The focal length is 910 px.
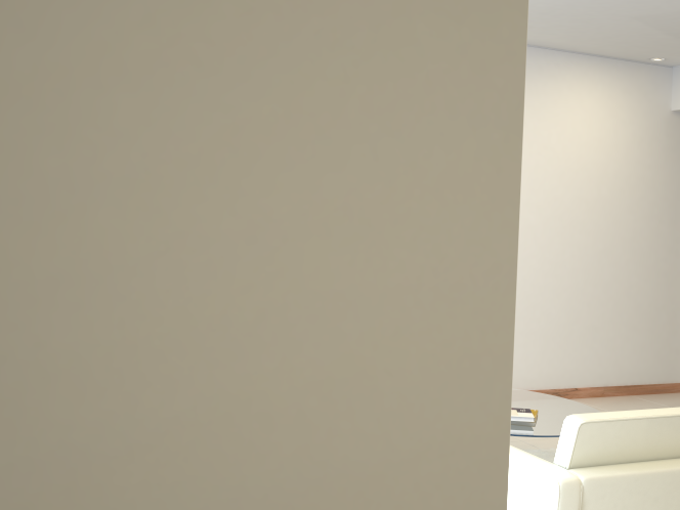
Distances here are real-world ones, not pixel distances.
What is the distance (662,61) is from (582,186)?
1473 mm

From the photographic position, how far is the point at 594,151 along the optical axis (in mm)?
8334

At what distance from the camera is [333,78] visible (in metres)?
0.98

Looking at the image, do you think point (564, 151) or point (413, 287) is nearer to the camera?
point (413, 287)

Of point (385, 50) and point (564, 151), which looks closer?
point (385, 50)

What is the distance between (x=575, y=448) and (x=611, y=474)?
0.50 ft

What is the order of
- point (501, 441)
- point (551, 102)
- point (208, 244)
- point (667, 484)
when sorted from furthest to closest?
point (551, 102) > point (667, 484) > point (501, 441) > point (208, 244)

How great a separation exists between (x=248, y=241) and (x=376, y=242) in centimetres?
15

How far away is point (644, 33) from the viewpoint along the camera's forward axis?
7254mm

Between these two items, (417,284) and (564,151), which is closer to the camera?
(417,284)

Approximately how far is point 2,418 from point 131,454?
13cm

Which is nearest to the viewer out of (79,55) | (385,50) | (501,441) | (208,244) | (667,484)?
(79,55)

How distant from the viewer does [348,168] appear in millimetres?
988

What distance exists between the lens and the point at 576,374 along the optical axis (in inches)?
330

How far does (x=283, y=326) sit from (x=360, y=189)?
0.17 metres

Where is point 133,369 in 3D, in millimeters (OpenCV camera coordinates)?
(-203, 112, 908)

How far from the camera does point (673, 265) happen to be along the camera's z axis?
8786mm

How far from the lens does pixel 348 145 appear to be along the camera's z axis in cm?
99

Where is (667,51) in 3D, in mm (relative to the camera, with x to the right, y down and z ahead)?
(2937, -1823, 7953)

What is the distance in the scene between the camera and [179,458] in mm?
932

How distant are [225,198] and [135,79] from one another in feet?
0.49

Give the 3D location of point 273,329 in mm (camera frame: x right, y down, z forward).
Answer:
(-69, 78, 964)

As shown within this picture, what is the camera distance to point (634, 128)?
8506 mm
